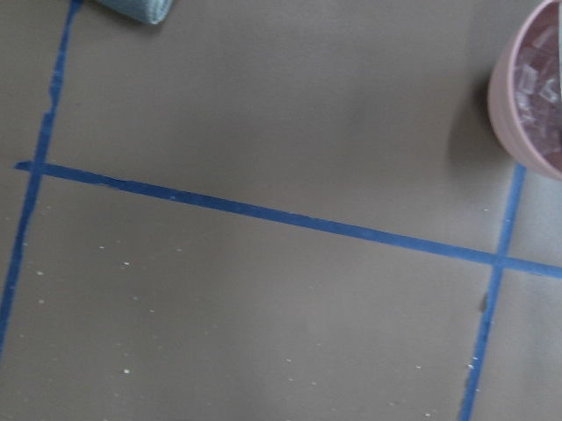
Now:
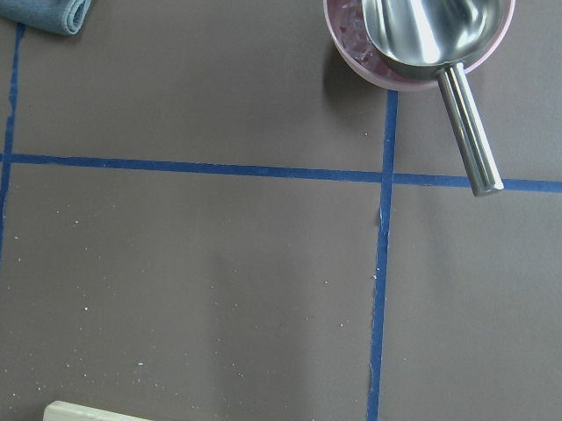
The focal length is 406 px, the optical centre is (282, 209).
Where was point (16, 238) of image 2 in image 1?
[39, 273]
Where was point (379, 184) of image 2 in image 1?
[490, 267]
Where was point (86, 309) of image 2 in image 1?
[126, 371]
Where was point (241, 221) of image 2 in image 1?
[334, 288]
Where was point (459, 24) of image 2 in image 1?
out of view
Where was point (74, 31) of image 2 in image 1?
[156, 20]
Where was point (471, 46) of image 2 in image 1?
out of view
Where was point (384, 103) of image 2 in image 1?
[509, 179]
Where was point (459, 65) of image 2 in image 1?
out of view
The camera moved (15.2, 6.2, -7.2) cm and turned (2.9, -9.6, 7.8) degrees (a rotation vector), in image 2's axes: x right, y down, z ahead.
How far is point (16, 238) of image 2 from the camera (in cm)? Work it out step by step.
Match in image 1: (39, 273)
Lens distortion: small
Corrected for the turn = (39, 273) rotated by (-2.9, 9.6, -7.8) degrees = (133, 314)
Shift in x = 133 - 16 = 117 px
Pixels from centre = 133 - 282 = -149 px
Depth = (focal length · move right - pixels from centre · move ahead) / shift = (406 · 15.2 - (-149) · (-7.2)) / 117 = (6171.2 - 1072.8) / 117 = 5098.4 / 117 = 43.6 cm
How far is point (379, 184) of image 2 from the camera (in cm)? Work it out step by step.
Match in image 1: (490, 267)
Lens distortion: small
Corrected for the turn = (490, 267) rotated by (-2.9, 9.6, -7.8) degrees = (595, 259)
Shift in x = 595 - 379 = 216 px
Pixels from centre = 595 - 282 = 313 px
Depth = (focal length · move right - pixels from centre · move ahead) / shift = (406 · 15.2 - 313 · (-7.2)) / 216 = (6171.2 - (-2253.6)) / 216 = 8424.8 / 216 = 39.0 cm
